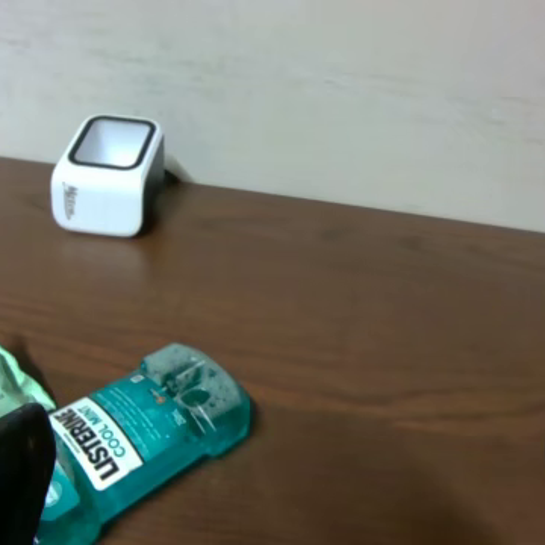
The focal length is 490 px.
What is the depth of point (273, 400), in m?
0.326
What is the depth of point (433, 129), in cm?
56.0
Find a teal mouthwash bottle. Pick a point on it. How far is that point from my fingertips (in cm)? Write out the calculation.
Where the fingertips would meet: pixel (292, 450), depth ~ 9.5 cm
Teal mouthwash bottle: pixel (165, 418), depth ~ 26.3 cm
Ahead = object depth - fingertip depth = 26.3 - 9.5 = 16.8 cm
Right of the fingertips ~ -6.9 cm
Down from the fingertips ~ 4.5 cm
Straight-line distance = sqrt(ahead**2 + right**2 + down**2) = sqrt(16.8**2 + (-6.9)**2 + 4.5**2) = 18.7 cm
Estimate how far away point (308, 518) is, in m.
0.258
